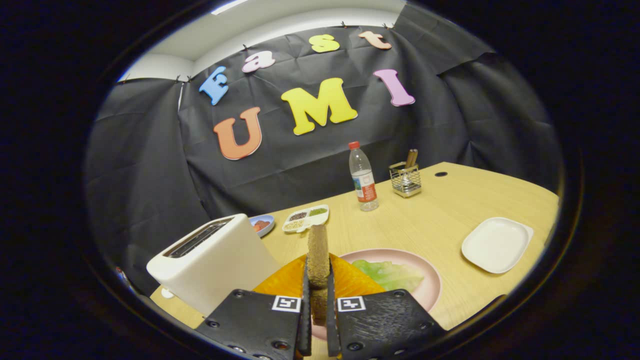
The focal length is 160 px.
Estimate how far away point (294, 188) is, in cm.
85.6
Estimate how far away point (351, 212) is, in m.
0.525
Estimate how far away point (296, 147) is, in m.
0.828
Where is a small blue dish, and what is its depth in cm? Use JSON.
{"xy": [262, 224], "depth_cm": 55.3}
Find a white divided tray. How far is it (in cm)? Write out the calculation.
Location: (306, 219)
Endpoints: (282, 226), (329, 213)
Size in pixels = sqrt((329 - 282)^2 + (226 - 213)^2) = 49 px
True size ≈ 16.7 cm
Depth = focal length * true size / size in pixels = 160 * 16.7 / 49 = 54.5 cm
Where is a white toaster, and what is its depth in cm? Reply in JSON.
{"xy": [214, 262], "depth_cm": 13.1}
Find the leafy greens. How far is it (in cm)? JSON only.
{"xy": [393, 274], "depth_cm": 17.5}
